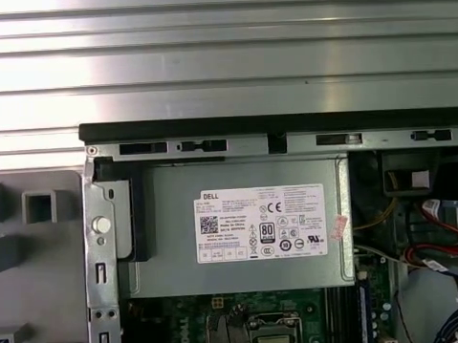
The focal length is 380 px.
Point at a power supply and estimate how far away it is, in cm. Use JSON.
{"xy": [242, 234], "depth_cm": 22.2}
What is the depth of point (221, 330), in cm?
35.3
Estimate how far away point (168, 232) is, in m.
0.221
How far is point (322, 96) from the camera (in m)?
0.386
